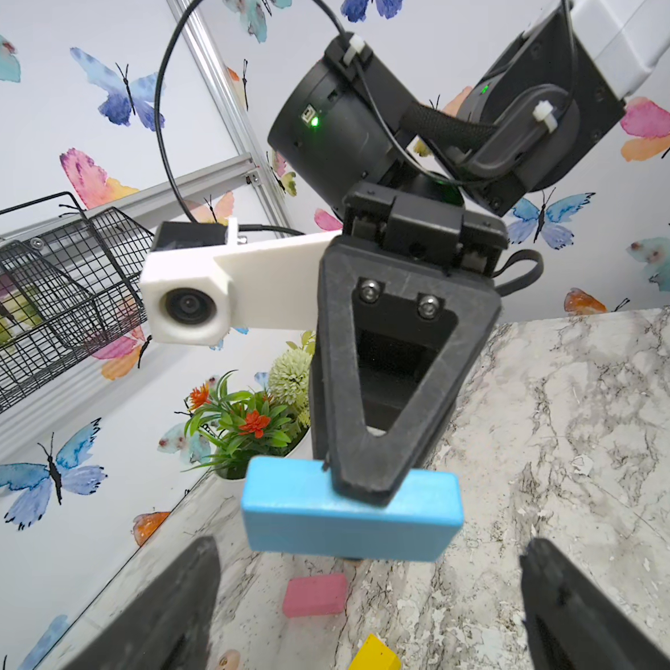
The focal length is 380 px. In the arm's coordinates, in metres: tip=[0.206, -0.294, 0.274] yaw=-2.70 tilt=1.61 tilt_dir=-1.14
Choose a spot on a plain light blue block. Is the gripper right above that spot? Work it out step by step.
Plain light blue block: pixel (298, 519)
Where the gripper would land: (366, 551)
Gap right in the image ≈ -0.012 m
Gap up in the image ≈ 0.000 m
Image right, in the arm's axes = (cos(yaw), sin(yaw)) = (cos(-2.70), sin(-2.70)) = (-0.904, -0.427)
Image up, in the arm's axes = (-sin(yaw), cos(yaw)) = (0.427, -0.904)
Move = gap right × image right + gap up × image up = -0.012 × (-0.904, -0.427) + 0.000 × (0.427, -0.904) = (0.011, 0.005) m
New position = tip + move = (0.206, -0.294) + (0.011, 0.005) = (0.217, -0.289) m
Distance to move = √(0.011² + 0.005²) = 0.012 m
Lined up (within 0.02 m)? 0.012 < 0.02, so yes
